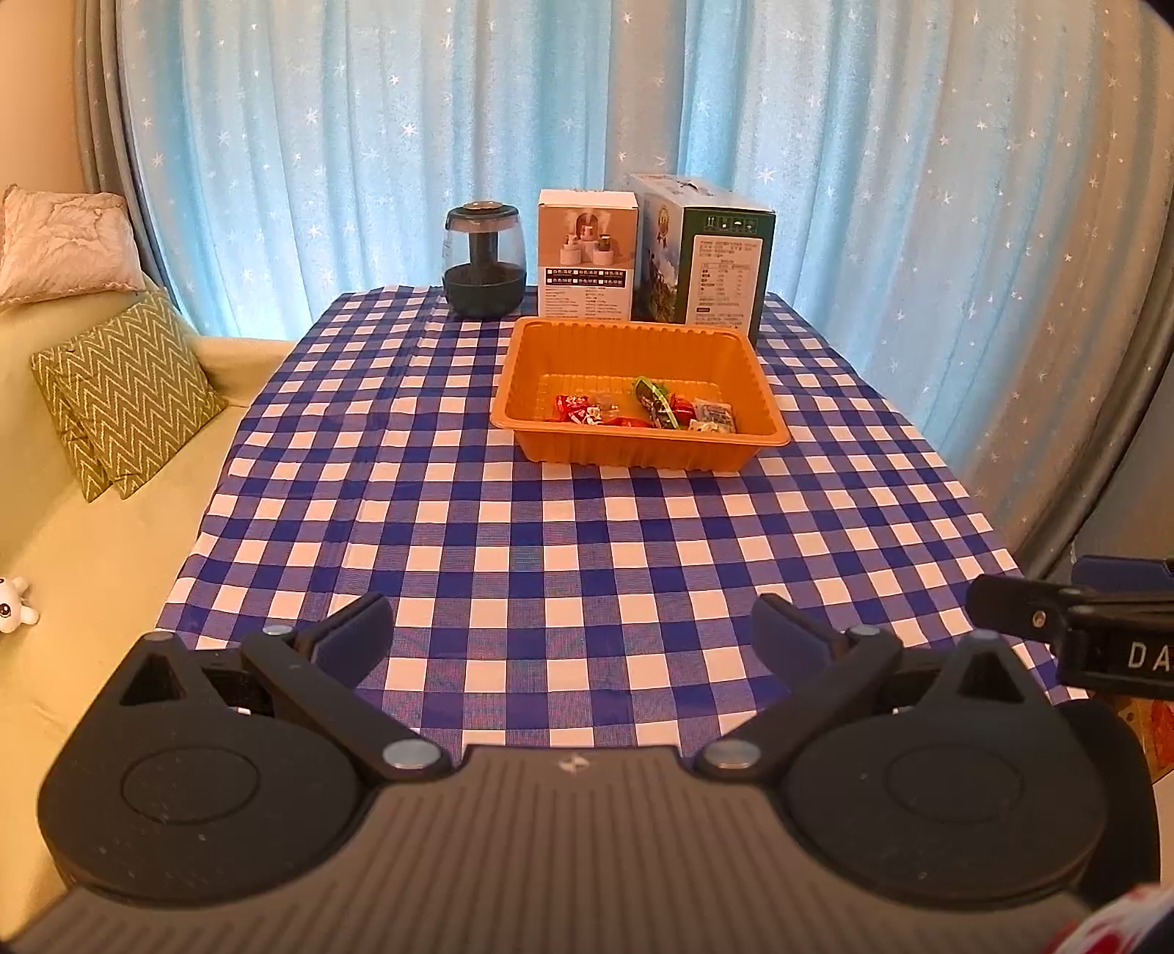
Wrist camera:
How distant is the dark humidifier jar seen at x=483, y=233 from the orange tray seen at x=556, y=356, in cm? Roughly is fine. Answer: Around 24 cm, point to point.
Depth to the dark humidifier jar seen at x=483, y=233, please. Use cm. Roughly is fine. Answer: Its depth is about 72 cm.
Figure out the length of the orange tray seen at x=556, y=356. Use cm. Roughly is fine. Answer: I make the orange tray seen at x=556, y=356 about 27 cm.
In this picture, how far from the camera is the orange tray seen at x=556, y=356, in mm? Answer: That's 639 mm.
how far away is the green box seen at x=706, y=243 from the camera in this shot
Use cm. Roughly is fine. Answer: 62 cm, roughly.
